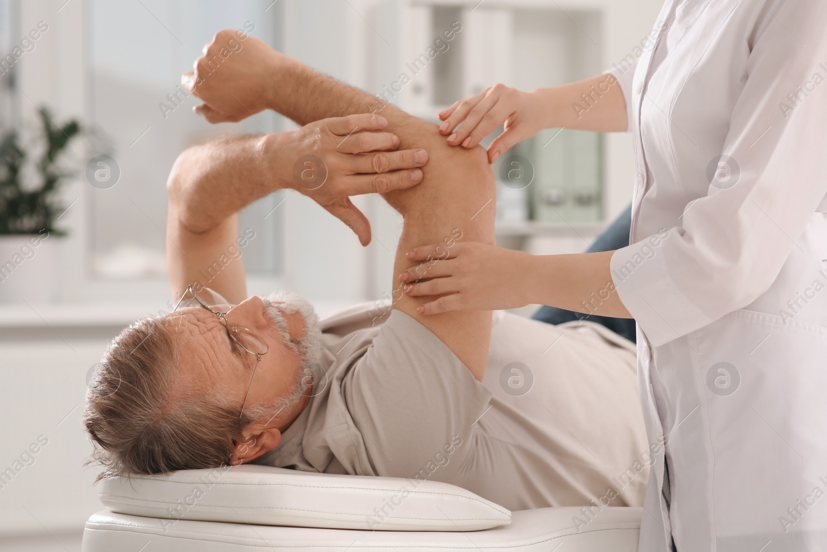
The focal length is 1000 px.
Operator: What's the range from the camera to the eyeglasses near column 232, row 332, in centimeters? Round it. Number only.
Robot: 109
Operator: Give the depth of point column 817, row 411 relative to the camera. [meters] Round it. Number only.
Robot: 0.92
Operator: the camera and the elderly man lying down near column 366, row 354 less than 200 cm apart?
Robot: Yes
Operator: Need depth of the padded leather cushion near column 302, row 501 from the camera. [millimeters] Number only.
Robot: 958
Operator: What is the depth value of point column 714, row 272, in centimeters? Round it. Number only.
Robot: 88
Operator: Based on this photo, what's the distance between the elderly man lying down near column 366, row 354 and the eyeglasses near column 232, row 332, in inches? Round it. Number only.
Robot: 6
